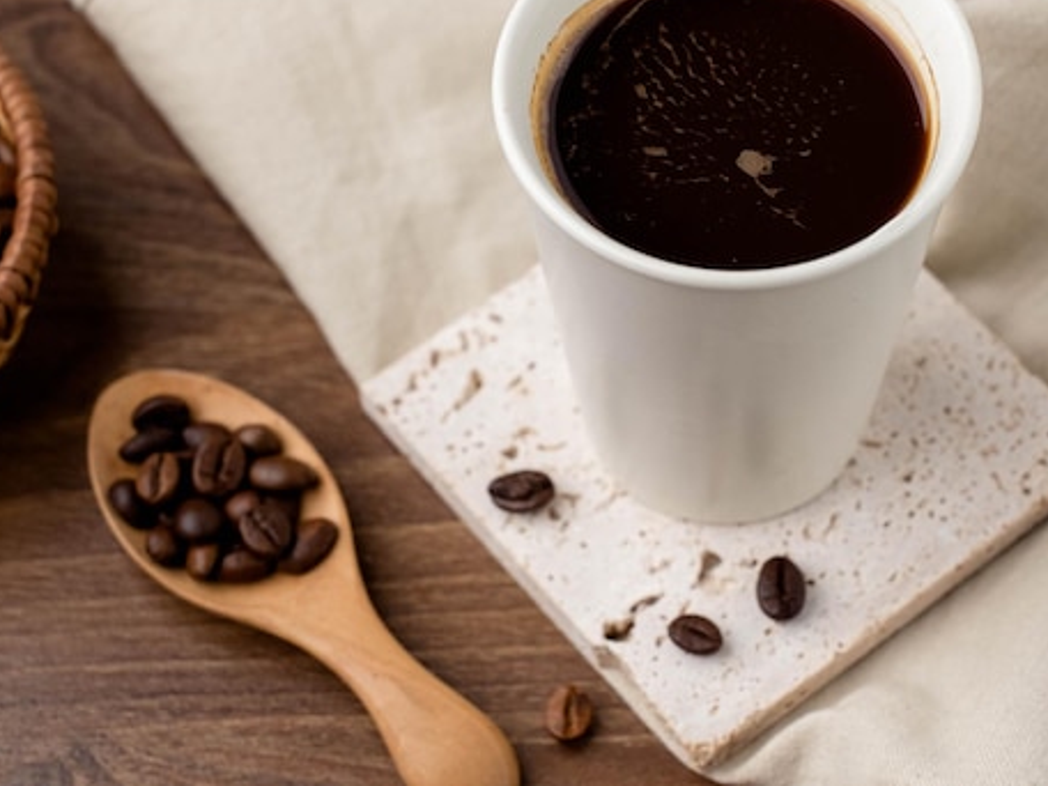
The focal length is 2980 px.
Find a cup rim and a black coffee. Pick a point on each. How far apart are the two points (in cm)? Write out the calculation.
Cup rim: at (736, 279), depth ≈ 48.5 cm
Black coffee: at (734, 120), depth ≈ 51.2 cm
Difference in the image plane ≈ 2.8 cm
Depth difference = 51.2 − 48.5 = 2.7 cm
Distance = √(difference in the image plane² + depth difference²) = √(2.8² + 2.7²) = 3.9 cm
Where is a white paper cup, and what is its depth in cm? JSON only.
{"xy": [722, 332], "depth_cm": 50.3}
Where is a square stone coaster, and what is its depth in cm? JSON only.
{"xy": [660, 566], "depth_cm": 56.6}
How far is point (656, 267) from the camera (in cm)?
48.7
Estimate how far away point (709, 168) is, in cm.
50.9
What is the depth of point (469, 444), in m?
0.58
